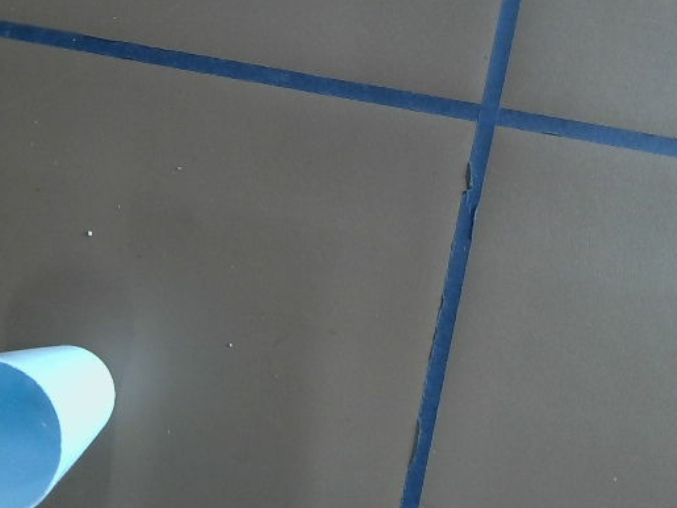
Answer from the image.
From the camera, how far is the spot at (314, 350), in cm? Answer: 35.3 centimeters
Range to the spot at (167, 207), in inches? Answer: 13.9 inches
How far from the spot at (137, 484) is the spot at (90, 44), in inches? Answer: 10.3 inches
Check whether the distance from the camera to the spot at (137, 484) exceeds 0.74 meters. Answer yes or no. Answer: no
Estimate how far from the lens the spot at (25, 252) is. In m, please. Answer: 0.358 meters
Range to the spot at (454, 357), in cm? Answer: 35.0 centimeters
